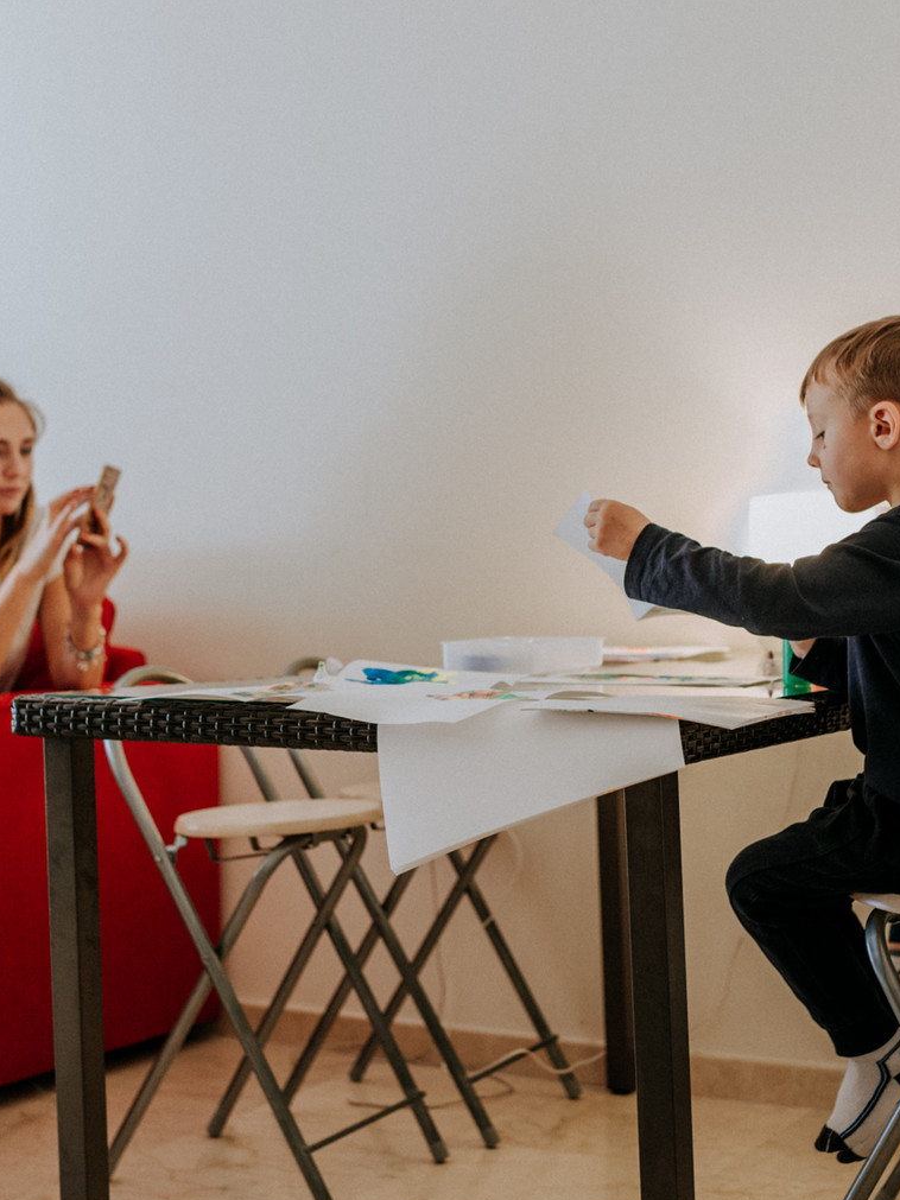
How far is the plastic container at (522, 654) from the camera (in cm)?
202.9
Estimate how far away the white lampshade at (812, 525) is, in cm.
227.0
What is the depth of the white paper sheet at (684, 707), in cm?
143.2
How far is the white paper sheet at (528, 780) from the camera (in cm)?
139.8
